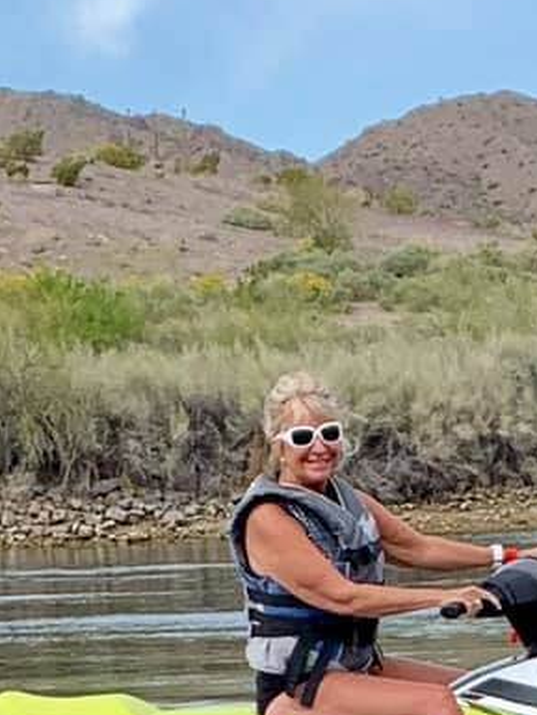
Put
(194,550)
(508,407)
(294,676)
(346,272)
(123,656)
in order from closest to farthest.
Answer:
(294,676)
(123,656)
(194,550)
(508,407)
(346,272)

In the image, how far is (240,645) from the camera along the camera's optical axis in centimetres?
1773

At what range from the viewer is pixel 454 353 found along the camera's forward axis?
3802 centimetres

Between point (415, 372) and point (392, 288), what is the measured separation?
71.8 feet

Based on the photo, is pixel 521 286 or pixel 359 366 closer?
pixel 359 366

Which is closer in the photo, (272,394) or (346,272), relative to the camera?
(272,394)

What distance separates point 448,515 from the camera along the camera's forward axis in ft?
109

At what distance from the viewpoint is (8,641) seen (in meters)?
18.9

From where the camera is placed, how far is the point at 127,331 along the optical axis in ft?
145

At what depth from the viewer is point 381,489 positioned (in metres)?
34.6

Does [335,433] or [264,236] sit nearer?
[335,433]

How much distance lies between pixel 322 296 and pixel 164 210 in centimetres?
2260

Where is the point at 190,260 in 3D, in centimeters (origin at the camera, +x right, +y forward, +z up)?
(-210, 7077, 261)

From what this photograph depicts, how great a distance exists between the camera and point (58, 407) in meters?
36.7

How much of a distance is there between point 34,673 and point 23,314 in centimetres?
2611

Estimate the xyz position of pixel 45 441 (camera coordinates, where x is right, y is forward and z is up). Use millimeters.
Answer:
(-3113, 36682, -1171)

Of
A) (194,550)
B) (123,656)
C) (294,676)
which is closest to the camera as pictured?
(294,676)

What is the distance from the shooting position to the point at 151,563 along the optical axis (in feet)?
92.9

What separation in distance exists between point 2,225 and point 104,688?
192ft

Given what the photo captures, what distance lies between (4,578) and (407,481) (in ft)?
30.9

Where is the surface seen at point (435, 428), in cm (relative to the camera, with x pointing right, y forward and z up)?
(226, 3520, -95)

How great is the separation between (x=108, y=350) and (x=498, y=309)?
8.10 metres

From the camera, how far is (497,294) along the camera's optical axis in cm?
5129
